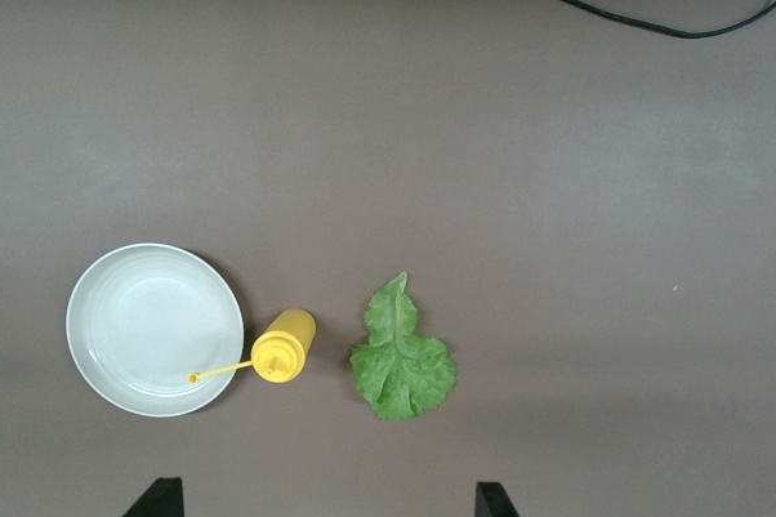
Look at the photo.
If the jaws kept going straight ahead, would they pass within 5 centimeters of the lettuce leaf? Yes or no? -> No
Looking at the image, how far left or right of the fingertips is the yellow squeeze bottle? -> Left: 6 centimeters
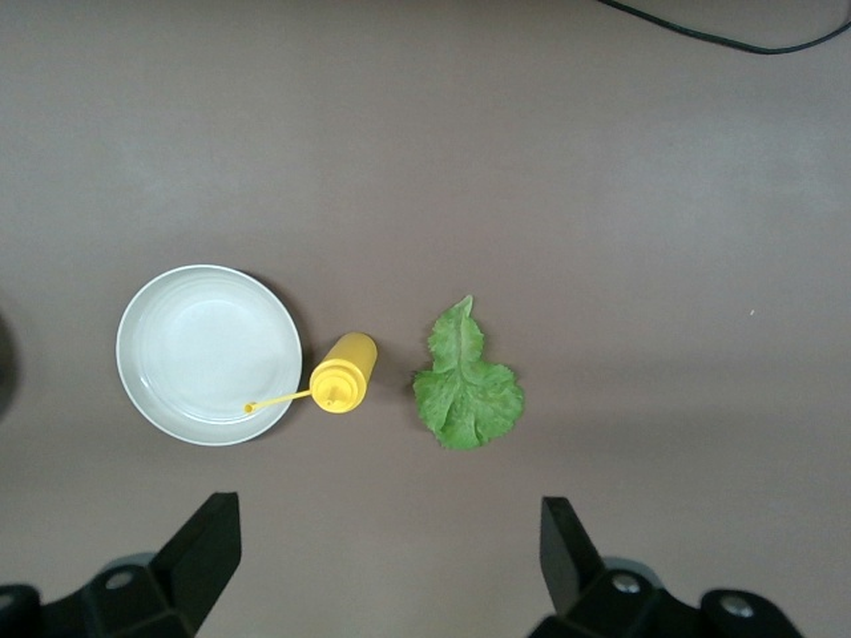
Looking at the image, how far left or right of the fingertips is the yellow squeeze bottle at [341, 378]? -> Left: 6 centimeters
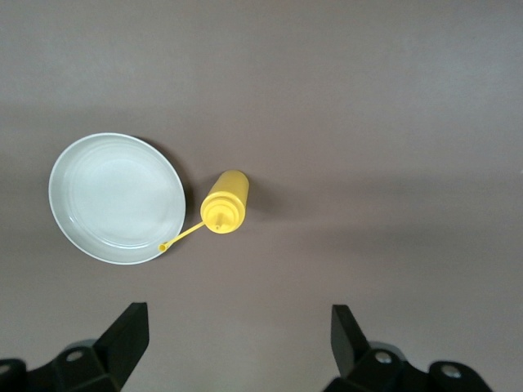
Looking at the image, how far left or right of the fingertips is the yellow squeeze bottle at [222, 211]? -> Left: 3 centimeters
